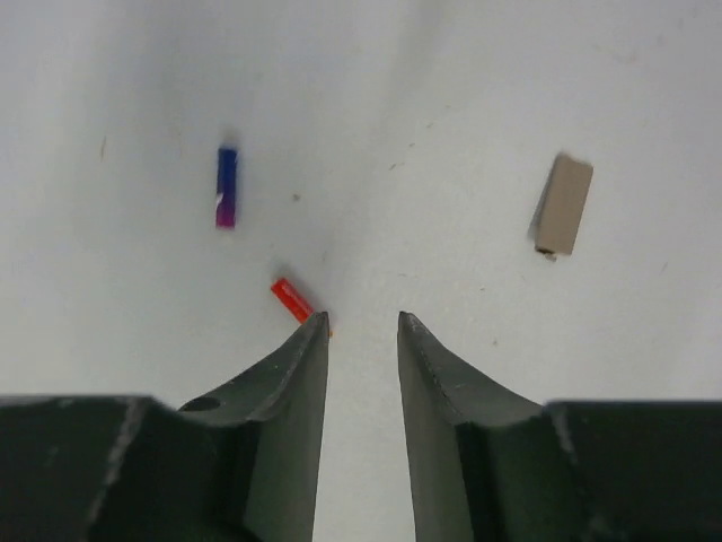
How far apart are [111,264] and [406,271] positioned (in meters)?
0.162

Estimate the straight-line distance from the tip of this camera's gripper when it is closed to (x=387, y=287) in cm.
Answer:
10.6

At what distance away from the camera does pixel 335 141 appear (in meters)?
0.243

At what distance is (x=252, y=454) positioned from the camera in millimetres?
67

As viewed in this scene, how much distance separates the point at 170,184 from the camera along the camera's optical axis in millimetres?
236

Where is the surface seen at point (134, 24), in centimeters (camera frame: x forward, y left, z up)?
(22.6, 12.0, 13.0)

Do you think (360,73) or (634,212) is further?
(634,212)

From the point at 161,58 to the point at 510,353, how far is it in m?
0.256

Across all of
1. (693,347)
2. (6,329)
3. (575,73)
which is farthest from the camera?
(693,347)

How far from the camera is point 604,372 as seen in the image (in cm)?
27.5

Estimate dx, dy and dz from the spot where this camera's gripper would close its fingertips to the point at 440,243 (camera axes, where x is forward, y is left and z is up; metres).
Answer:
(0.106, -0.044, 0.034)

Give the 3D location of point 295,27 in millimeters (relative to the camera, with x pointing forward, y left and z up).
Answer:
(236, 38, 133)

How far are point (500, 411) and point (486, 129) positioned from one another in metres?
0.215

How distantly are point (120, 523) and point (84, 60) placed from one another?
261 millimetres

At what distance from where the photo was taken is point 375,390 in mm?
260

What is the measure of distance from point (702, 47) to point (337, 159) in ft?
0.759

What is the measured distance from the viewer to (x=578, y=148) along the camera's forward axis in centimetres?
26.1

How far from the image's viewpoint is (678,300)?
277 millimetres

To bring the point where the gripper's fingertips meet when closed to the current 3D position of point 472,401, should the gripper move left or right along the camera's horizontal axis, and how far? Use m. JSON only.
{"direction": "right", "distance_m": 0.020}

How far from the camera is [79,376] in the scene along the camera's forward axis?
9.44 inches

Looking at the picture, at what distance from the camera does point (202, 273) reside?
242 millimetres

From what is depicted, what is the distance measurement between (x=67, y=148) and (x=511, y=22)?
25.3 centimetres

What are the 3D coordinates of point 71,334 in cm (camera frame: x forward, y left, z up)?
(23.7, 16.0, -3.3)

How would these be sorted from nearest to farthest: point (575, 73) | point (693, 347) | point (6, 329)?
1. point (6, 329)
2. point (575, 73)
3. point (693, 347)

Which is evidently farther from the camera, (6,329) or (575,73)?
(575,73)

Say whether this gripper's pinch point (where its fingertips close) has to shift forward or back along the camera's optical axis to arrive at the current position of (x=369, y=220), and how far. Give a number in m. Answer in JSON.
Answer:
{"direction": "forward", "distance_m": 0.100}
